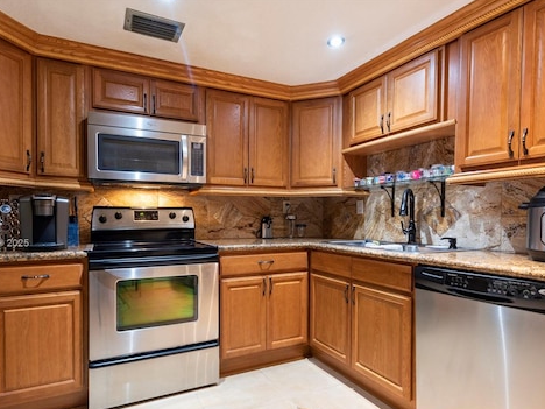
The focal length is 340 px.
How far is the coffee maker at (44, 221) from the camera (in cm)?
209.0
